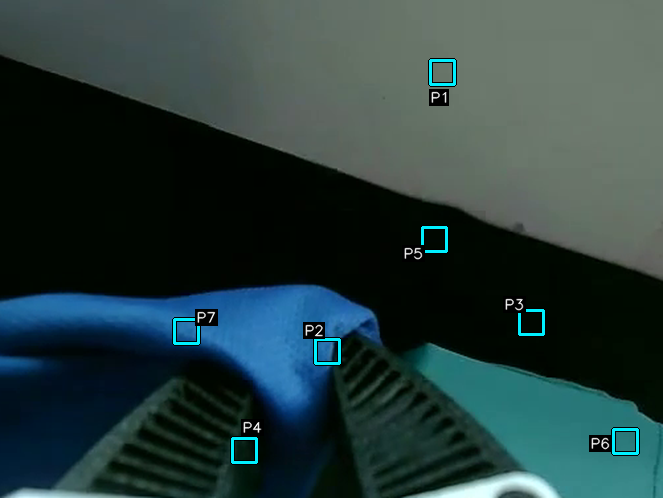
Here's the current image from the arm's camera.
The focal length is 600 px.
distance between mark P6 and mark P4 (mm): 307
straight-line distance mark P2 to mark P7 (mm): 27
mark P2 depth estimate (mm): 117
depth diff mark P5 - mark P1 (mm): 65
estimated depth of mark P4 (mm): 99
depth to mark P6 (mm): 340
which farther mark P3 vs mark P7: mark P3
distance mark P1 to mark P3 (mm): 170
